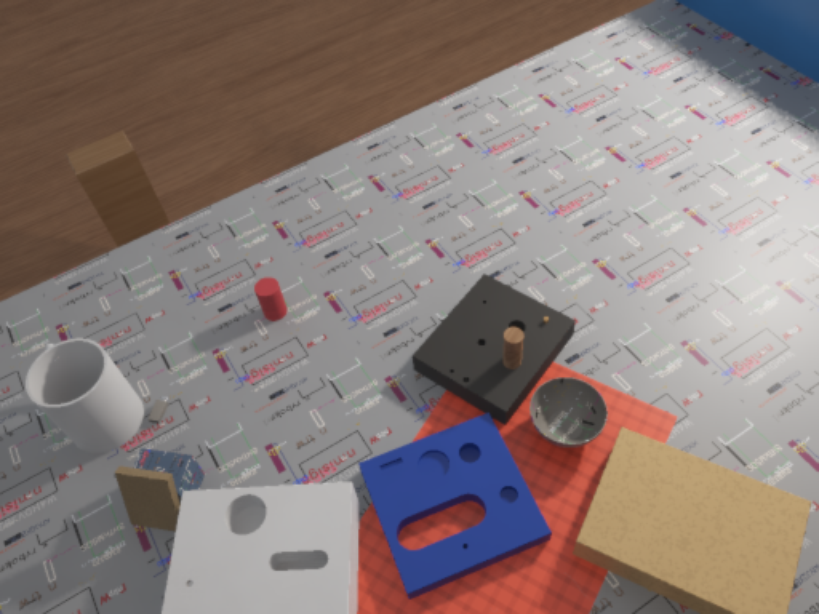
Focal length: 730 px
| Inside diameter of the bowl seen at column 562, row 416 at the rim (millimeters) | 78 |
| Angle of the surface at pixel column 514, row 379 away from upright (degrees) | 90 |
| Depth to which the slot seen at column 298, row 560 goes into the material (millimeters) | 26 |
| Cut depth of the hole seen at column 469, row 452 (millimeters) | 12 |
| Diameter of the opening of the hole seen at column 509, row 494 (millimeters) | 18 |
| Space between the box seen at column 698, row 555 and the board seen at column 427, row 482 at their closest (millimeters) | 24 |
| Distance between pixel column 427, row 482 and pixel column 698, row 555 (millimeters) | 263 |
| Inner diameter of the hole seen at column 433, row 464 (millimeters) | 33 |
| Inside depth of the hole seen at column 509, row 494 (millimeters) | 8 |
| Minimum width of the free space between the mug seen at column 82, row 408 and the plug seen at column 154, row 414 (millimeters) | 10 |
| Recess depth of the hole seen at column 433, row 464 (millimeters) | 5 |
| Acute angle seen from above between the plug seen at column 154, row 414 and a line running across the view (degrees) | 78 |
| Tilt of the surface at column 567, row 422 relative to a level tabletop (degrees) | 0 |
